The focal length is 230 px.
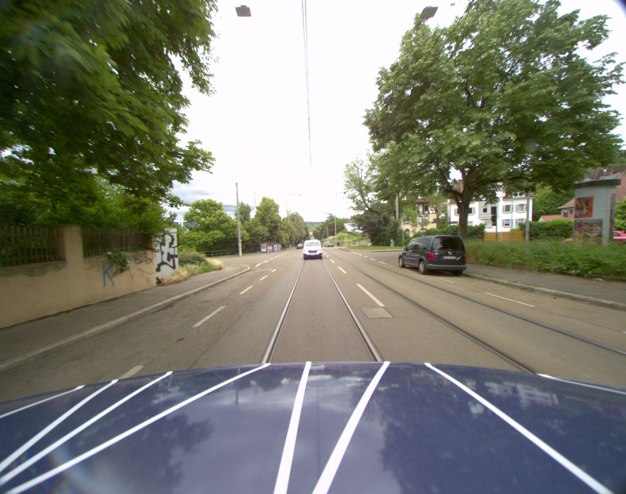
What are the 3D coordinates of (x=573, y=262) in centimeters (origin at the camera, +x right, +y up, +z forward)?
(917, -53, 832)

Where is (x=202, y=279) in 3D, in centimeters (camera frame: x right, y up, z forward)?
(-568, -166, 1177)

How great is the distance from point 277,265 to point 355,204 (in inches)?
1068

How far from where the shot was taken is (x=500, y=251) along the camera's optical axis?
39.5 ft

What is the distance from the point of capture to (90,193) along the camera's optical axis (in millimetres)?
6196

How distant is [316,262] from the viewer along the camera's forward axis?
64.5ft

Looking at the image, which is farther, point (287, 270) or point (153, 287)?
point (287, 270)

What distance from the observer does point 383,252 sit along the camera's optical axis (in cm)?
2846

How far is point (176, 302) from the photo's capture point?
7.25m

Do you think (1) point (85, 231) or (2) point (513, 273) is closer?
(1) point (85, 231)

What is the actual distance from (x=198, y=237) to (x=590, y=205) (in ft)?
122

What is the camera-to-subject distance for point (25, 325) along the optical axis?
4.65m

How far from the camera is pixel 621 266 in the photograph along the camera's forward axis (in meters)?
7.03

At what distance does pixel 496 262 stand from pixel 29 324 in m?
16.6

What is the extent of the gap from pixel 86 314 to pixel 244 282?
5804 millimetres

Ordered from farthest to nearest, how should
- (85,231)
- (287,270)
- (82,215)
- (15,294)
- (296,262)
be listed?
(296,262), (287,270), (82,215), (85,231), (15,294)

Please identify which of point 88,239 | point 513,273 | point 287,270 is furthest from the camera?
point 287,270

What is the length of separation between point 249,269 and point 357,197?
29286mm

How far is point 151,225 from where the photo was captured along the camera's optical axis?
8.05 metres

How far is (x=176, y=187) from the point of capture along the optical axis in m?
6.03

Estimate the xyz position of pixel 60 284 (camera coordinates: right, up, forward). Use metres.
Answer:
(-5.90, -0.87, 5.30)

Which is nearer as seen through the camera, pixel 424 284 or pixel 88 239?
pixel 88 239

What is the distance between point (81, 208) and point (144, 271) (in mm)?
2739
